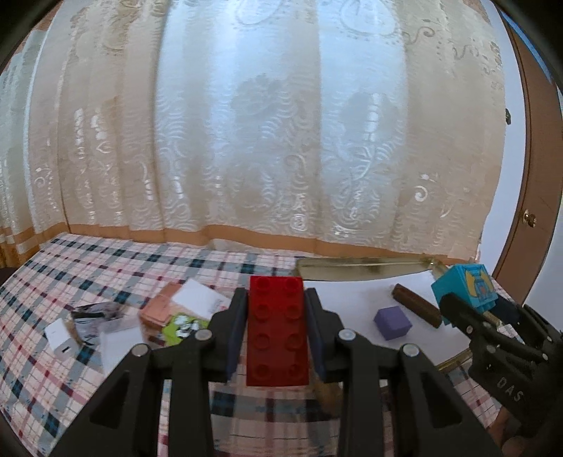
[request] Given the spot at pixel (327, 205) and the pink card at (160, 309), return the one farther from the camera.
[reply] The spot at pixel (327, 205).
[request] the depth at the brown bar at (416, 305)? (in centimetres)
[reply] 25.5 centimetres.
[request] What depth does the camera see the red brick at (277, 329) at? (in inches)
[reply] 3.8 inches.
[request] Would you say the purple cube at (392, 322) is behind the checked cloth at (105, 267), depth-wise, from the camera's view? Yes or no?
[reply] No.
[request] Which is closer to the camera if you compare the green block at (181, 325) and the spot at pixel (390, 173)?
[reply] The green block at (181, 325).
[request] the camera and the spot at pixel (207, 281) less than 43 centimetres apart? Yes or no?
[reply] Yes.
